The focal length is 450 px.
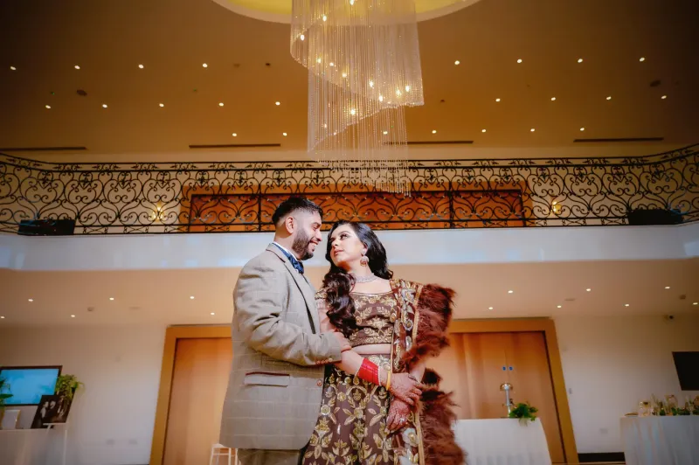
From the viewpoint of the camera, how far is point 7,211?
1012cm

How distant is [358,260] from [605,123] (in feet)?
33.1

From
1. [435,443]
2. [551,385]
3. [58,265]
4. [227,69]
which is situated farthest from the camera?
[551,385]

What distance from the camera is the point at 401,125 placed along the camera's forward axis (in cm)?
549

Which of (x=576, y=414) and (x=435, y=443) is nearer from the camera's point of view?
(x=435, y=443)

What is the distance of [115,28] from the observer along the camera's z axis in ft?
24.0

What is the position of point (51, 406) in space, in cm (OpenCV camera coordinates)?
(-584, 339, 884)

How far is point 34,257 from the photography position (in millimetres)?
6797

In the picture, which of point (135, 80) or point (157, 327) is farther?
point (157, 327)

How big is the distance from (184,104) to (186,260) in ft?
12.8

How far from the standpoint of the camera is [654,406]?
6.43 metres

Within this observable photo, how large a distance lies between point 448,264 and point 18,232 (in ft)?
22.8

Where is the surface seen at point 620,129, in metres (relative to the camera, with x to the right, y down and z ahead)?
(6.22, -2.36, 10.36)

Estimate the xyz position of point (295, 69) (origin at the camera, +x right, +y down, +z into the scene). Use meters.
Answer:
(-0.99, -3.01, 8.34)

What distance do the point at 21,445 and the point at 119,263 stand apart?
2.68 m

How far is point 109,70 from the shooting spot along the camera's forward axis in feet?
26.9

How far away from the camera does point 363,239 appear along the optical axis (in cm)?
225

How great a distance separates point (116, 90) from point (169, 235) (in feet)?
12.0

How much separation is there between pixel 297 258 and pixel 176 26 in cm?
674

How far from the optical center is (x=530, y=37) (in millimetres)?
7684

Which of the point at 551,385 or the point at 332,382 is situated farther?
the point at 551,385

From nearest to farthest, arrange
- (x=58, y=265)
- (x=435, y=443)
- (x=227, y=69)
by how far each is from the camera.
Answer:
(x=435, y=443) → (x=58, y=265) → (x=227, y=69)

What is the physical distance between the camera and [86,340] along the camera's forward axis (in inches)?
395
